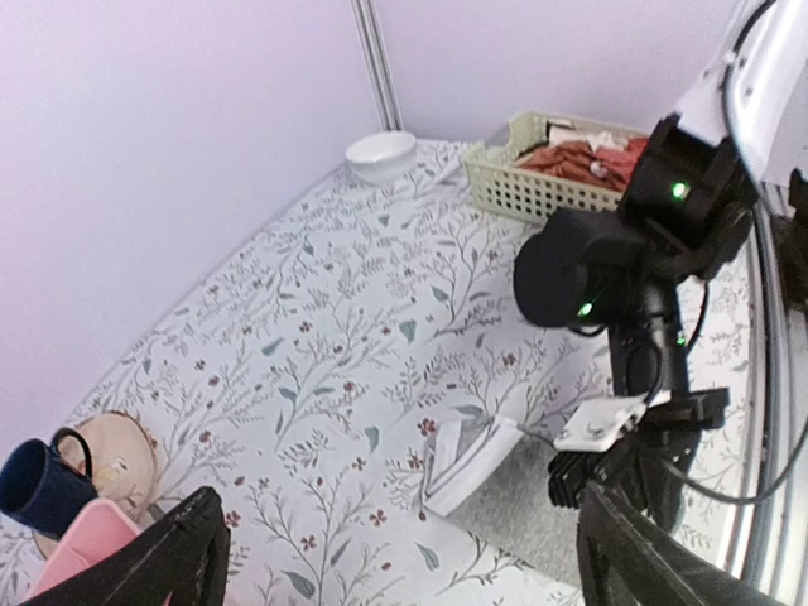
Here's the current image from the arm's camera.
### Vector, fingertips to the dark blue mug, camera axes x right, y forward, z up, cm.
[-32.6, 18.4, -11.6]

